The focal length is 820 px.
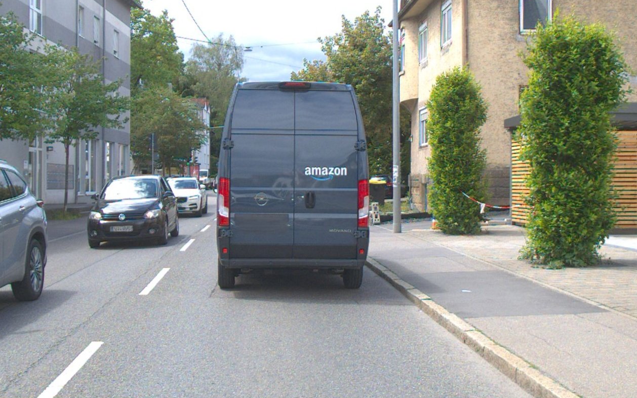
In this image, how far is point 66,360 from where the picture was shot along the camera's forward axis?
22.4ft

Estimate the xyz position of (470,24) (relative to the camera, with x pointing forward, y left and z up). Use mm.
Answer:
(26756, -4942, 5426)

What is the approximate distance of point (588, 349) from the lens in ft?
22.8

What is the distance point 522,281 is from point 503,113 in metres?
16.3

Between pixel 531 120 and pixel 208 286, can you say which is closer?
pixel 208 286

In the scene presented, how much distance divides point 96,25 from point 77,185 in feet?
27.3

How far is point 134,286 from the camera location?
11.6m

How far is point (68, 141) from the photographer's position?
96.5 feet

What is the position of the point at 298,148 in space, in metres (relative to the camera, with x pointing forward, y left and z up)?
(10.45, 0.26, 0.62)

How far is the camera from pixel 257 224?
10.5 m

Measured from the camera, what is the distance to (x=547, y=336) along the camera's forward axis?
7.57m

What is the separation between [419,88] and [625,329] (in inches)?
1038

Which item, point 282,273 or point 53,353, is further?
point 282,273

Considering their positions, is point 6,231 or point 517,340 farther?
point 6,231

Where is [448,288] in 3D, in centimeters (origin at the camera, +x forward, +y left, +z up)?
(1081, -169, -112)

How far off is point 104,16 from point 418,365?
37341mm

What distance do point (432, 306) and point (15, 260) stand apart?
4.89 metres

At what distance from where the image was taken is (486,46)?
2682cm

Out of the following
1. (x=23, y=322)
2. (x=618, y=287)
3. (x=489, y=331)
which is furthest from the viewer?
(x=618, y=287)

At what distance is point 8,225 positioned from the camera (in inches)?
362

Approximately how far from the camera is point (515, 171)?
21.8 metres

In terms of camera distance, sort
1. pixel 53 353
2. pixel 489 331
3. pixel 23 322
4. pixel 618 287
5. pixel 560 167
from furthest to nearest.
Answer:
pixel 560 167 → pixel 618 287 → pixel 23 322 → pixel 489 331 → pixel 53 353

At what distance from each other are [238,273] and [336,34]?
31.2 meters
